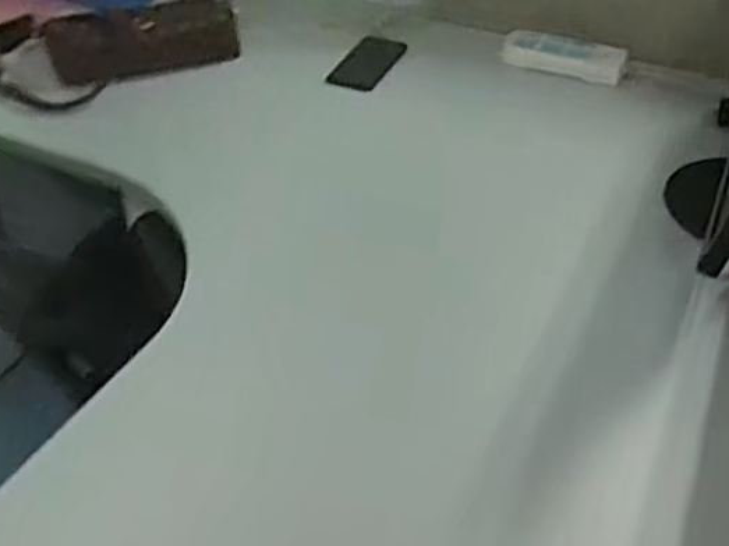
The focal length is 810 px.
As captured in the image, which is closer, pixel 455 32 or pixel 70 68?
pixel 70 68

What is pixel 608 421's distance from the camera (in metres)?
0.682

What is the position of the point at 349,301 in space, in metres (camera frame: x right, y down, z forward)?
(-0.016, 0.030, 0.853)

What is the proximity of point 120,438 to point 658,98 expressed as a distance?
2.695 feet

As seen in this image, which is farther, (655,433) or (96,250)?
(96,250)

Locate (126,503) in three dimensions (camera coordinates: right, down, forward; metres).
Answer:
(-0.201, 0.195, 0.693)

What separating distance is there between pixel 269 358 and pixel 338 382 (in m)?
0.075

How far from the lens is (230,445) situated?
2.515ft

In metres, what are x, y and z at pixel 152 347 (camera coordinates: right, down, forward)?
(-0.196, 0.069, 0.758)

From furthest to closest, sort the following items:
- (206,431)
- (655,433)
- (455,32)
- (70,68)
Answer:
(455,32) > (70,68) > (206,431) > (655,433)

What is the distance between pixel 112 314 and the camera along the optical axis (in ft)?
4.330

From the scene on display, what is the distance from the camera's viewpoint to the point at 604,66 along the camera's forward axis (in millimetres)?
1133

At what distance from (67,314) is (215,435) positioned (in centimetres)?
60.6

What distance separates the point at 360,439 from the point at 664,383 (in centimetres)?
30.1

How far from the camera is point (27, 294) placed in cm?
121.9

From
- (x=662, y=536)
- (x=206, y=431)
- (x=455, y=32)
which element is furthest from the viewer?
(x=455, y=32)

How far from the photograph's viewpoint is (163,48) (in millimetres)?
1158

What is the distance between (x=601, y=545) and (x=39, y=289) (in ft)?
3.048

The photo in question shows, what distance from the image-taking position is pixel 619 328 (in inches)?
30.72

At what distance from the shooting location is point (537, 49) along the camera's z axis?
1.177 metres

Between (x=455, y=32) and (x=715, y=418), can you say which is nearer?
(x=715, y=418)

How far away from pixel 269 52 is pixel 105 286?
0.454 meters

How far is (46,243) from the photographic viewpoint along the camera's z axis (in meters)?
1.213
